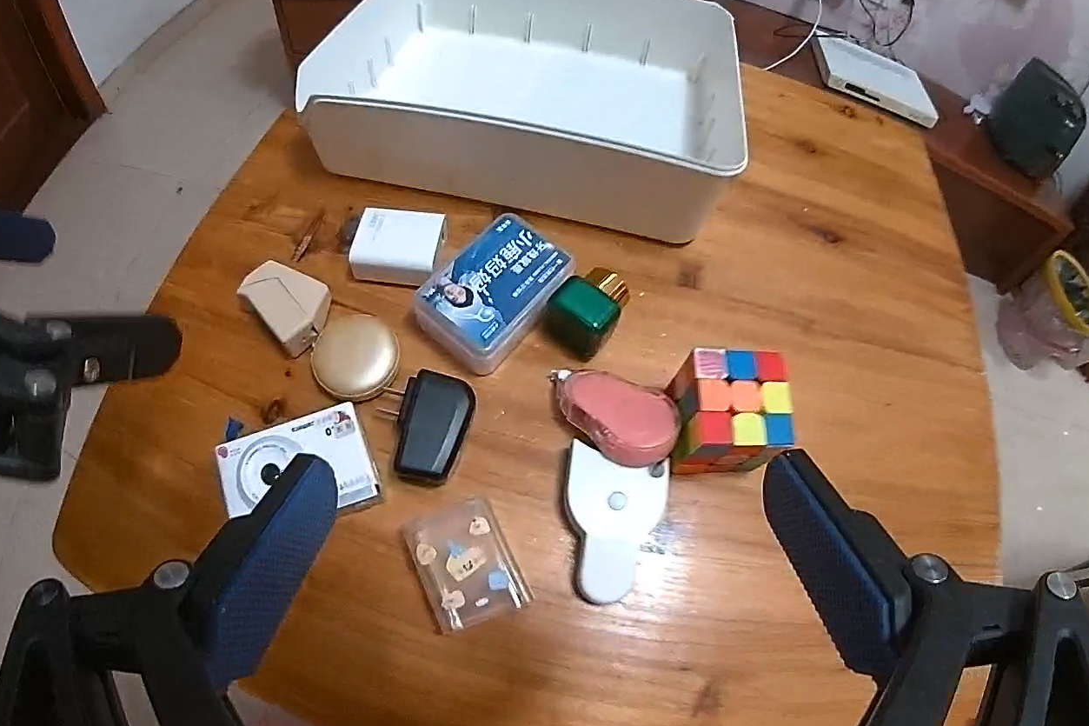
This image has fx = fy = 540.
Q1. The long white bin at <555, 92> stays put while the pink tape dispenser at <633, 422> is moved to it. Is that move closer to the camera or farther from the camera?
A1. farther

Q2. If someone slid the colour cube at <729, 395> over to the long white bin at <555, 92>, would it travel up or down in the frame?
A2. up

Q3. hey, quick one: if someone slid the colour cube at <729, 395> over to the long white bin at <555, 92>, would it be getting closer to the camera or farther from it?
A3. farther

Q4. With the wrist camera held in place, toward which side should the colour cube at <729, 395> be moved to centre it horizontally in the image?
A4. left

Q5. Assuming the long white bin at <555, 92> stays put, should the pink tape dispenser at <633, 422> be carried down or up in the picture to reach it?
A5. up

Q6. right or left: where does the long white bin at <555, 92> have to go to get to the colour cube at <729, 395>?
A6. right

